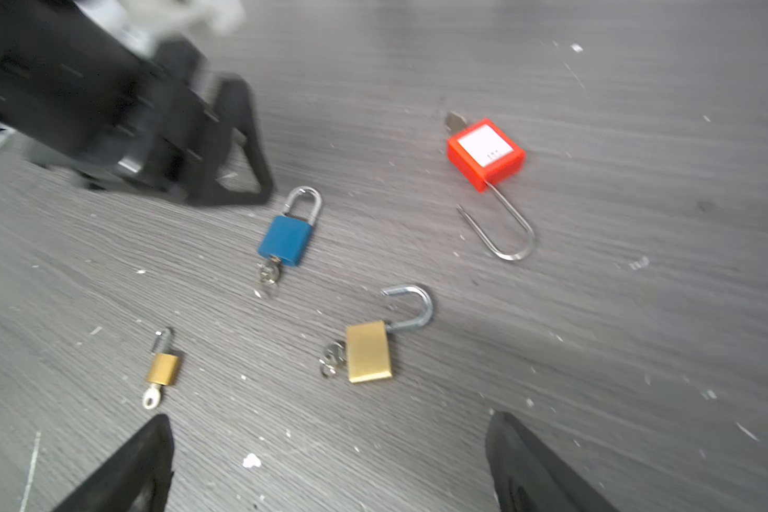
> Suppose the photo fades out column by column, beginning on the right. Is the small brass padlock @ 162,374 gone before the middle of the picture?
no
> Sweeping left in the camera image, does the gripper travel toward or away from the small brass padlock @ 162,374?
toward
